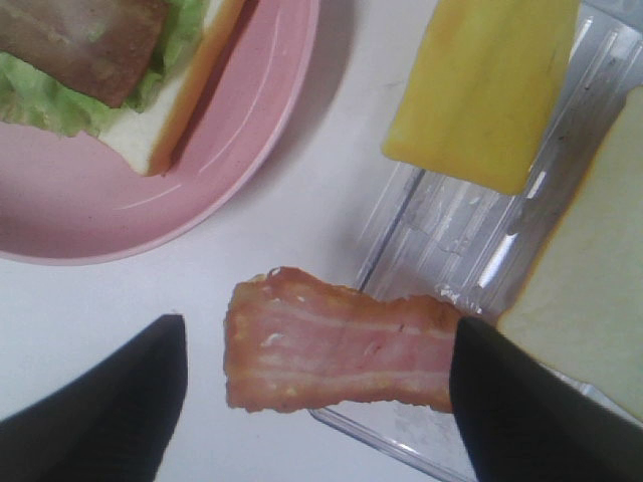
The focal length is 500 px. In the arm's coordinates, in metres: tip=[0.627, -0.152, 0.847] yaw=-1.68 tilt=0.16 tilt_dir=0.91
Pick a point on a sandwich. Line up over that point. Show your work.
Sandwich: pixel (115, 70)
Where the gripper would land: (336, 286)
Error right in the image ≈ -0.083 m
Error up in the image ≈ 0.064 m
Image right, in the arm's axes = (cos(yaw), sin(yaw)) = (cos(-1.68), sin(-1.68)) = (-0.109, -0.994)
Image up, in the arm's axes = (-sin(yaw), cos(yaw)) = (0.994, -0.109)
Move = error right * image right + error up * image up = -0.083 * (-0.109, -0.994) + 0.064 * (0.994, -0.109) = (0.073, 0.076) m
New position = tip + move = (0.627, -0.152) + (0.073, 0.076) = (0.700, -0.076) m
Distance to move = sqrt(0.073^2 + 0.076^2) = 0.105 m
Lined up already (within 0.02 m)? 0.105 >= 0.02, so no
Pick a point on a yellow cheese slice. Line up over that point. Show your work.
Yellow cheese slice: pixel (489, 67)
Where the gripper would land: (336, 286)
Error right in the image ≈ 0.044 m
Error up in the image ≈ 0.066 m
Image right, in the arm's axes = (cos(yaw), sin(yaw)) = (cos(-1.68), sin(-1.68)) = (-0.109, -0.994)
Image up, in the arm's axes = (-sin(yaw), cos(yaw)) = (0.994, -0.109)
Move = error right * image right + error up * image up = 0.044 * (-0.109, -0.994) + 0.066 * (0.994, -0.109) = (0.061, -0.051) m
New position = tip + move = (0.627, -0.152) + (0.061, -0.051) = (0.688, -0.203) m
Distance to move = sqrt(0.061^2 + (-0.051)^2) = 0.080 m
Lined up already (within 0.02 m)? 0.080 >= 0.02, so no
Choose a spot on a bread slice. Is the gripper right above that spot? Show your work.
Bread slice: pixel (144, 138)
Where the gripper would land: (336, 286)
Error right in the image ≈ -0.078 m
Error up in the image ≈ 0.041 m
Image right, in the arm's axes = (cos(yaw), sin(yaw)) = (cos(-1.68), sin(-1.68)) = (-0.109, -0.994)
Image up, in the arm's axes = (-sin(yaw), cos(yaw)) = (0.994, -0.109)
Move = error right * image right + error up * image up = -0.078 * (-0.109, -0.994) + 0.041 * (0.994, -0.109) = (0.049, 0.073) m
New position = tip + move = (0.627, -0.152) + (0.049, 0.073) = (0.676, -0.079) m
Distance to move = sqrt(0.049^2 + 0.073^2) = 0.088 m
Lined up (within 0.02 m)? 0.088 >= 0.02, so no
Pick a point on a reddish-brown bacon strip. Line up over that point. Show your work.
Reddish-brown bacon strip: pixel (311, 343)
Where the gripper would land: (336, 286)
Error right in the image ≈ -0.008 m
Error up in the image ≈ -0.019 m
Image right, in the arm's axes = (cos(yaw), sin(yaw)) = (cos(-1.68), sin(-1.68)) = (-0.109, -0.994)
Image up, in the arm's axes = (-sin(yaw), cos(yaw)) = (0.994, -0.109)
Move = error right * image right + error up * image up = -0.008 * (-0.109, -0.994) + (-0.019) * (0.994, -0.109) = (-0.018, 0.010) m
New position = tip + move = (0.627, -0.152) + (-0.018, 0.010) = (0.609, -0.142) m
Distance to move = sqrt((-0.018)^2 + 0.010^2) = 0.021 m
Lined up already (within 0.02 m)? 0.021 >= 0.02, so no
